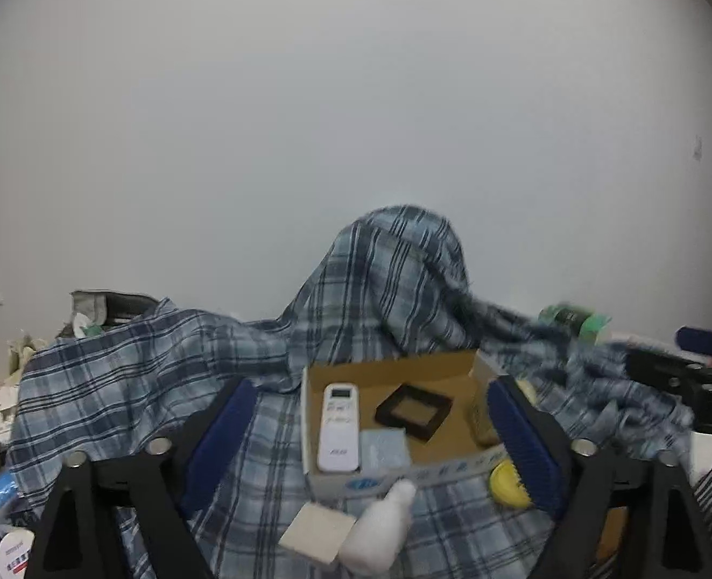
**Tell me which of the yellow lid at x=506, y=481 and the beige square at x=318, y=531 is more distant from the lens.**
The yellow lid

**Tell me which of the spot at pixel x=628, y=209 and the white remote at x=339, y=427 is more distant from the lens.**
The spot at pixel x=628, y=209

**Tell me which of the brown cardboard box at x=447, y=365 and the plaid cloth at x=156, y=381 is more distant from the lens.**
The brown cardboard box

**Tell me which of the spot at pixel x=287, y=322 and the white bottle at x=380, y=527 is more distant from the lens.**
The spot at pixel x=287, y=322

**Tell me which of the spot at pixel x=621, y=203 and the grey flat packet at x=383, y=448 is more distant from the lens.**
The spot at pixel x=621, y=203

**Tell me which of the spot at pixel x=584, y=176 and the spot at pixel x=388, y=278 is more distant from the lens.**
The spot at pixel x=584, y=176

